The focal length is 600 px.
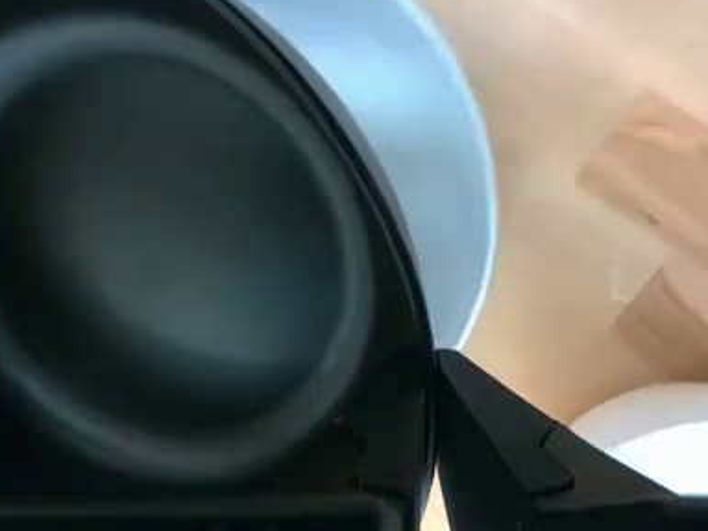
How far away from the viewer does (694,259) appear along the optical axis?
0.756 feet

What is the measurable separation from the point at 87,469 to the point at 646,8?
0.768 ft

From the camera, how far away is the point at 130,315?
15.4 centimetres

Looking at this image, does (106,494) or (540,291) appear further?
(540,291)

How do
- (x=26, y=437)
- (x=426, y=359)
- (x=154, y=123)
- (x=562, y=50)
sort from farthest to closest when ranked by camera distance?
(x=562, y=50)
(x=26, y=437)
(x=154, y=123)
(x=426, y=359)

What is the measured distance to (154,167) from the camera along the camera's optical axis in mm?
141

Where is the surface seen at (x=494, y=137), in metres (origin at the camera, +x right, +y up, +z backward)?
(0.055, 0.050, -0.234)

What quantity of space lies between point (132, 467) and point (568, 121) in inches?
7.47

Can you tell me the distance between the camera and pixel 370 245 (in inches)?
5.29

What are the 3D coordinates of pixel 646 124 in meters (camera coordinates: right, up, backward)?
(0.110, 0.053, -0.221)

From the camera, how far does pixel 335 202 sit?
0.134 meters

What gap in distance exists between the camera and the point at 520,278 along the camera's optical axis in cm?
24.6

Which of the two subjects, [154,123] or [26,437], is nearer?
[154,123]

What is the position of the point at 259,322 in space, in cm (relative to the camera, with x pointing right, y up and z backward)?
(-2.3, -1.4, -14.8)

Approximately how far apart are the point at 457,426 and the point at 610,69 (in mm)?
186

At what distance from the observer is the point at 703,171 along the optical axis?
0.222 meters

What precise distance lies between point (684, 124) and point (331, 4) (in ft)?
0.463

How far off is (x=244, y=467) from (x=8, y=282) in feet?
0.253

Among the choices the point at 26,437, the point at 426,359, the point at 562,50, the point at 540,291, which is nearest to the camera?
the point at 426,359

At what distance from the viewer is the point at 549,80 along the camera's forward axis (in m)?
0.224

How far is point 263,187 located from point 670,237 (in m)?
0.172

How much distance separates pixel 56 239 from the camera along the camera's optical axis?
15.2 cm

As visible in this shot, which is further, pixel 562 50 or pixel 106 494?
pixel 562 50
